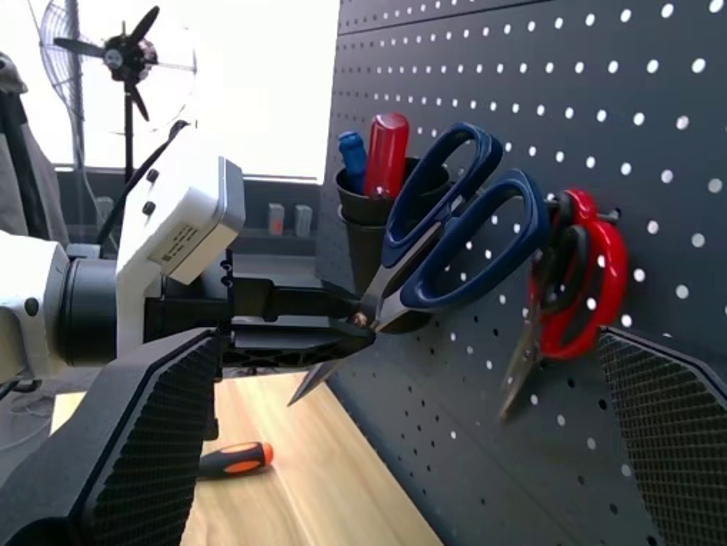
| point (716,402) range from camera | 7.2 centimetres |
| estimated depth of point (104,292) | 23.0 centimetres |
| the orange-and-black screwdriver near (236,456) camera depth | 48.2 centimetres |
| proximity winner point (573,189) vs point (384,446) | Point (573,189) |
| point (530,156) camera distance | 33.1 centimetres |
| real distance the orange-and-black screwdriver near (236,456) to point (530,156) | 34.3 centimetres |
